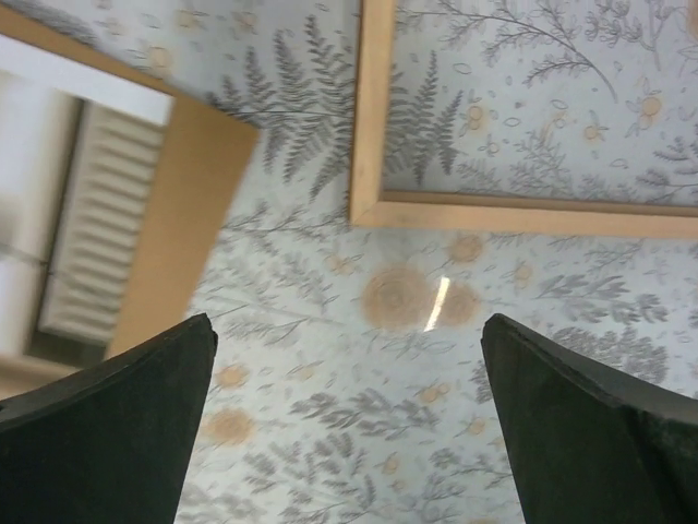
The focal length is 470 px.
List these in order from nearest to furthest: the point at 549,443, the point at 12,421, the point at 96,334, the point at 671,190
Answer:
the point at 12,421, the point at 549,443, the point at 96,334, the point at 671,190

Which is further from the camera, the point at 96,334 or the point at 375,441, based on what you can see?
the point at 375,441

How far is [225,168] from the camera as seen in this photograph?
0.884ft

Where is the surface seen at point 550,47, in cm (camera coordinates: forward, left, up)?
(28.0, -12.0, 12.8)

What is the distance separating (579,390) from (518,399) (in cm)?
3.4

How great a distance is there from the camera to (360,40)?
0.833 ft

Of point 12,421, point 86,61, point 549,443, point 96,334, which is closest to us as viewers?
point 12,421

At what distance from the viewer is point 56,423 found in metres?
0.07

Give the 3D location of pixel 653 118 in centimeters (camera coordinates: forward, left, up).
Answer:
(30.0, -19.6, 9.2)

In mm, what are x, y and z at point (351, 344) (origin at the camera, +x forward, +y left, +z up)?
(312, -2, -54)

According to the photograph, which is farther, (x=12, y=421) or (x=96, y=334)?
(x=96, y=334)

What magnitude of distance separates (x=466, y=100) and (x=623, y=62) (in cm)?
10.3

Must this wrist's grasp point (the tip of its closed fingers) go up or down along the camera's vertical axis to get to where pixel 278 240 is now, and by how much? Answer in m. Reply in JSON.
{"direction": "up", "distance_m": 0.033}

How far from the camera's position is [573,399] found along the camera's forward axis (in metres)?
0.09

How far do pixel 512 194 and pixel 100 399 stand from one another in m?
0.27

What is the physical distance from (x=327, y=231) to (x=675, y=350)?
27.8cm

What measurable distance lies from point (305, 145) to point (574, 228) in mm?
171

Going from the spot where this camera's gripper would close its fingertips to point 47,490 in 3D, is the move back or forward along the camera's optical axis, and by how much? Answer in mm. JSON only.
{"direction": "back", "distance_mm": 81}

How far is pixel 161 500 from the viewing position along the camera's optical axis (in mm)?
108

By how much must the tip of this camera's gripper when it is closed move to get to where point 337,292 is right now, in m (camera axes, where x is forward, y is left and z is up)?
(0.152, 0.007, 0.001)

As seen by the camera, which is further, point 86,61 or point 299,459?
point 299,459

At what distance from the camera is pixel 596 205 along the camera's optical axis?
30.4cm

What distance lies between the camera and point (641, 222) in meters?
0.29

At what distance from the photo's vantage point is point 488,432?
13.57 inches

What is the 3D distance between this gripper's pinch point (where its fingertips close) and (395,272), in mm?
157

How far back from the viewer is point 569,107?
0.29 metres

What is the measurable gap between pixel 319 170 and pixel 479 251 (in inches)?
4.57
